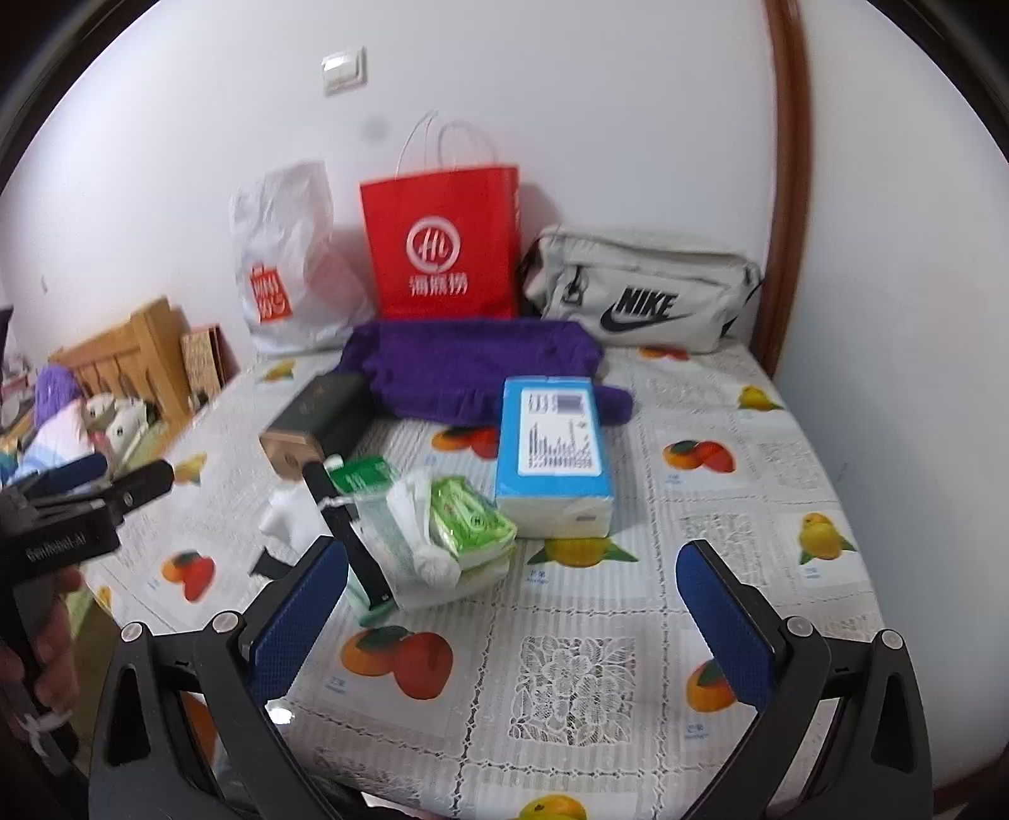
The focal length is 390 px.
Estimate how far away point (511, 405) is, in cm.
36.3
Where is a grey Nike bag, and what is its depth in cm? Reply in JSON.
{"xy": [635, 289], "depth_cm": 52.2}
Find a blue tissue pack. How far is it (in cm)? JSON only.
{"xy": [552, 485], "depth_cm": 28.4}
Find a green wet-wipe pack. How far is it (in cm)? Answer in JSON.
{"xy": [467, 525], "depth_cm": 26.0}
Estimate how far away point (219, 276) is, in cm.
68.8
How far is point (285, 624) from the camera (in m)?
0.07
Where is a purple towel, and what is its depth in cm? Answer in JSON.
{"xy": [443, 371], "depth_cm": 52.4}
